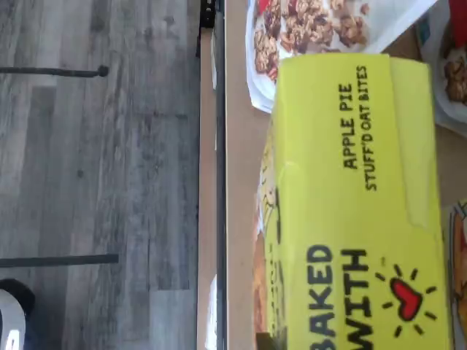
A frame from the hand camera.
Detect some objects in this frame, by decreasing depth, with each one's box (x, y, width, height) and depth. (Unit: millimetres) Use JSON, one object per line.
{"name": "white granola bag", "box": [417, 0, 50, 136], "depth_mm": 300}
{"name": "white granola bag", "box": [245, 0, 191, 112], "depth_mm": 253}

